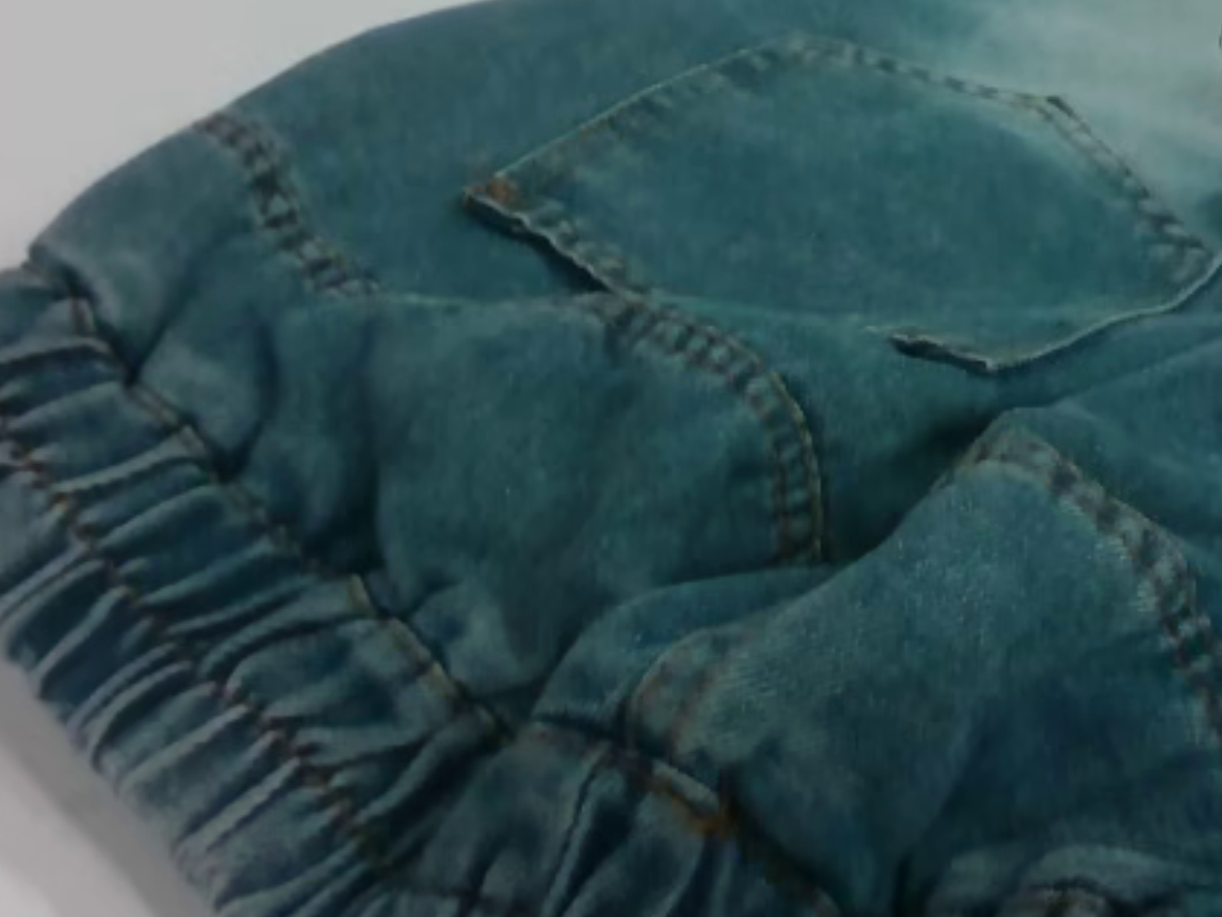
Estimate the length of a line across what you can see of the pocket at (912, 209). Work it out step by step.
Physical size ≈ 13.5 cm
Edge pixels: (575, 131), (1210, 278)
Apparent size = sqrt((1210 - 575)^2 + (278 - 131)^2) = 652 px
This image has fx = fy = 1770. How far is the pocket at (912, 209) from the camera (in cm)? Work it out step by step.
Distance = focal length * physical size / apparent size = 1770 * 13.5 / 652 = 36.6 cm
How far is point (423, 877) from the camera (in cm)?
23.7
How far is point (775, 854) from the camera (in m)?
0.239
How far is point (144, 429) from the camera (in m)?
0.284
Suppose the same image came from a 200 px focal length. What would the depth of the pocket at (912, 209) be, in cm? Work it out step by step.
Distance = focal length * physical size / apparent size = 200 * 13.5 / 652 = 4.1 cm
